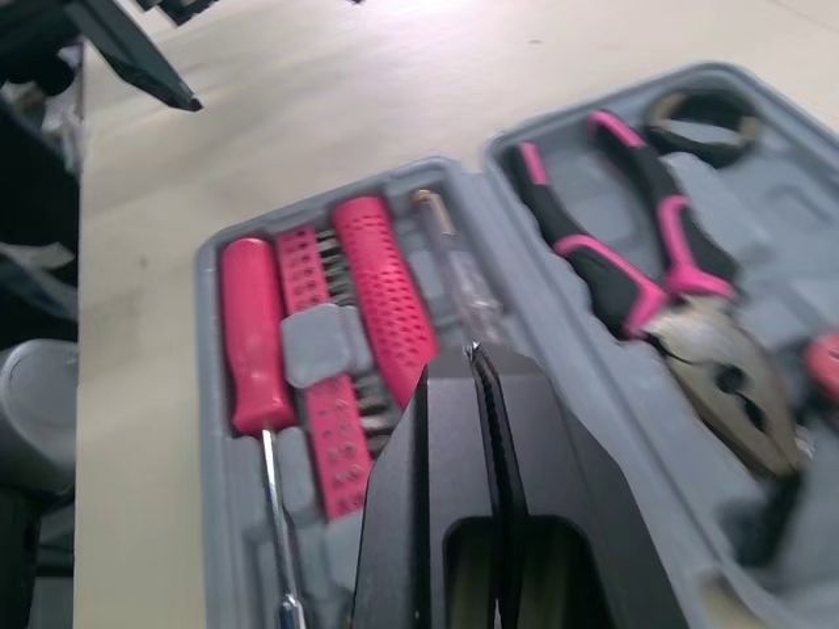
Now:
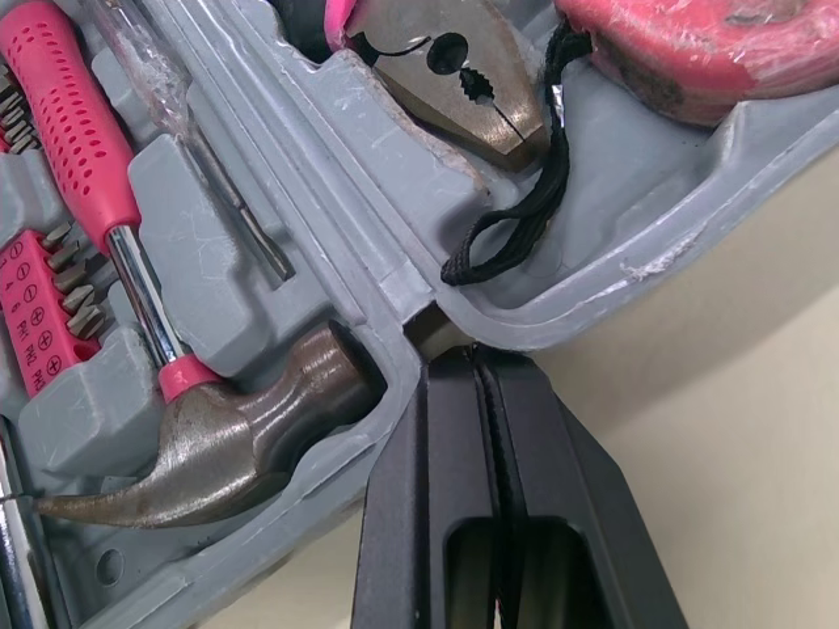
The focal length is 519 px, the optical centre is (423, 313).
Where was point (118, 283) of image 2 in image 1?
hidden
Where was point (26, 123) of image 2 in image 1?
[344, 281]
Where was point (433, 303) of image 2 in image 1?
[720, 570]
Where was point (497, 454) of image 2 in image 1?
on the gripper
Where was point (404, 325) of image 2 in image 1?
[697, 579]
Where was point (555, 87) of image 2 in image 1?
[807, 431]
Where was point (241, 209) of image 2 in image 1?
hidden
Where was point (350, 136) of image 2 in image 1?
[649, 411]
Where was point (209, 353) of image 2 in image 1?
hidden
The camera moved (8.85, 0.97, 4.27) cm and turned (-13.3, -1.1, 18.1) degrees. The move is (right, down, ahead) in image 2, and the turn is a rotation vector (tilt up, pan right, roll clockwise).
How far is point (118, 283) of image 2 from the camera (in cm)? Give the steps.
Match in image 1: hidden, so can't triangulate
Depth: about 13.3 cm
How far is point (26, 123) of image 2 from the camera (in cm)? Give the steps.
Match in image 1: (344, 281)
Lens distortion: small
Corrected for the turn = (344, 281) rotated by (13.3, 1.1, -18.1) degrees = (326, 184)
Disparity in x = 326 - 26 = 300 px
Pixels from centre = 326 - 423 = -97 px
Depth = (focal length * move right - pixels from centre * move ahead) / disparity = (519 * 8.85 - (-97) * 4.27) / 300 = (4593.15 - (-414.19)) / 300 = 5007.34 / 300 = 16.7 cm
